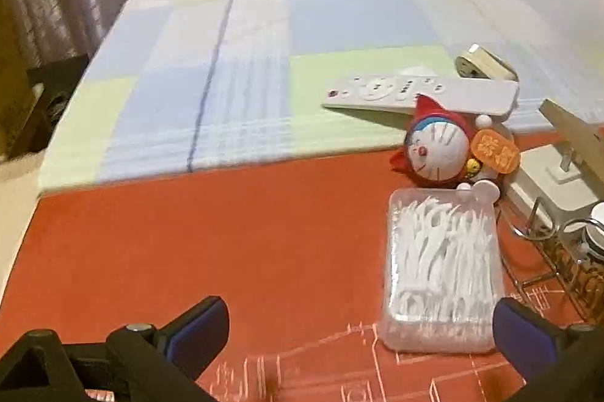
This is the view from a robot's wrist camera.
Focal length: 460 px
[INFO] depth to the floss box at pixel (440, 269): 21.4 centimeters
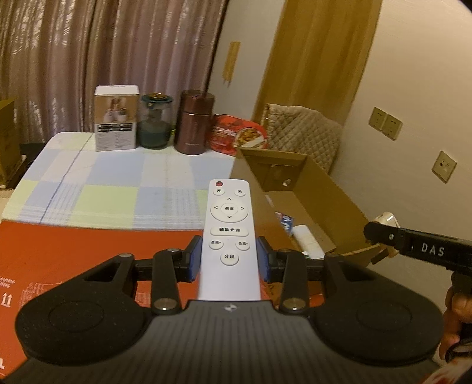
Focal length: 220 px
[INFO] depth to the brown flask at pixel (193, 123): 64.8 centimeters
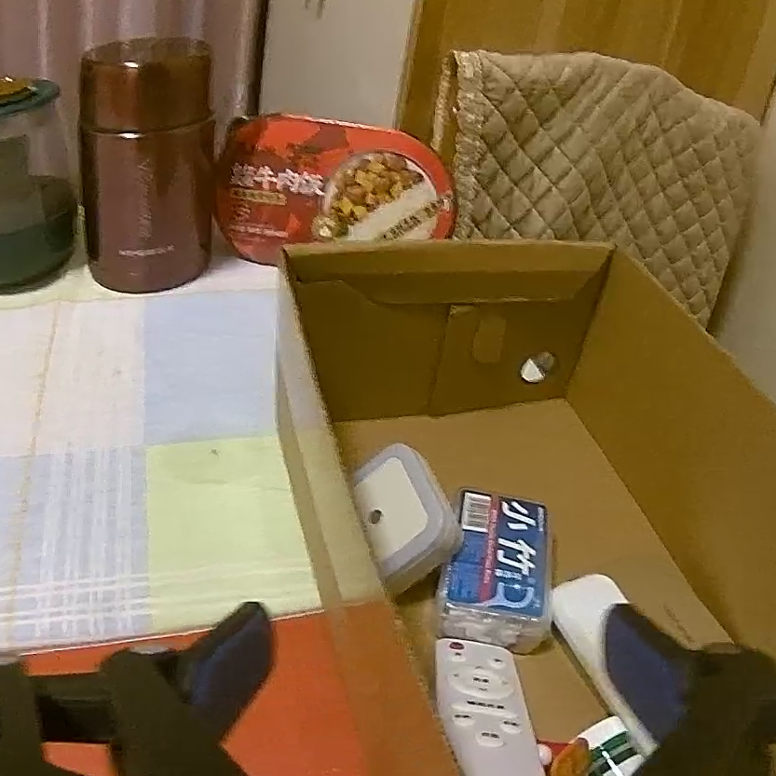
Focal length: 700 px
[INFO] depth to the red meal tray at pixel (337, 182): 54.1 centimeters
